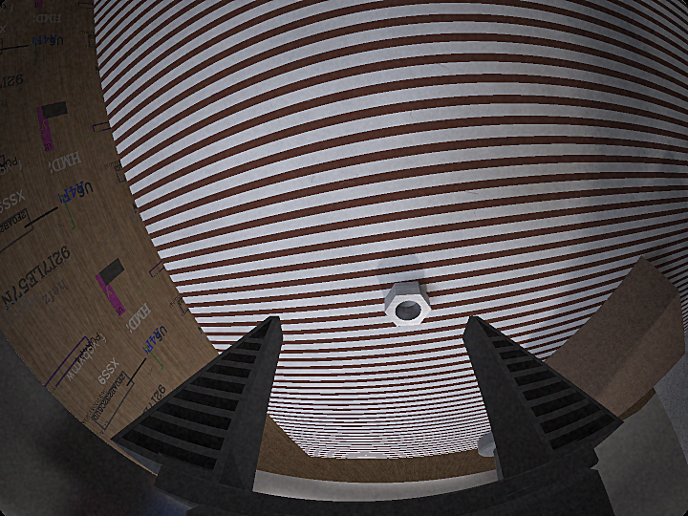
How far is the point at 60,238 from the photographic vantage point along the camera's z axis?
10.26 inches

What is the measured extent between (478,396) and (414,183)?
0.231 meters

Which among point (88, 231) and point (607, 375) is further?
point (88, 231)

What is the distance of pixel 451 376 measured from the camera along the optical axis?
21.2cm

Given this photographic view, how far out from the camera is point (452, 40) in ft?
0.304

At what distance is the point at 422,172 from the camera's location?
0.131 m

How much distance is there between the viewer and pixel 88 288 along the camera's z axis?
312 mm

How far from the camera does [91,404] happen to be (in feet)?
0.837

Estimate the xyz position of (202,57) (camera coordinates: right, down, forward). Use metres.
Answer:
(-0.082, -0.115, 0.106)

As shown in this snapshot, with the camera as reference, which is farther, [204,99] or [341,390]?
[341,390]

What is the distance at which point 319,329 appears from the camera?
196 mm

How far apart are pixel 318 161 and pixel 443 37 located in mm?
95

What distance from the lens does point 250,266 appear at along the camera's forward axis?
0.174 meters

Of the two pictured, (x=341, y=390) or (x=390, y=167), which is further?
(x=341, y=390)

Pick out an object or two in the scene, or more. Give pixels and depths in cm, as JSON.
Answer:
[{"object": "nut", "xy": [407, 312], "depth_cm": 17.1}, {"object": "box", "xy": [614, 338], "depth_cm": 12.9}]

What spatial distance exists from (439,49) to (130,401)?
2.115 feet

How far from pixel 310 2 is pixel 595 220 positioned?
22.1cm

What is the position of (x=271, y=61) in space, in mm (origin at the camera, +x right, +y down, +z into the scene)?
(-37, -102, 108)
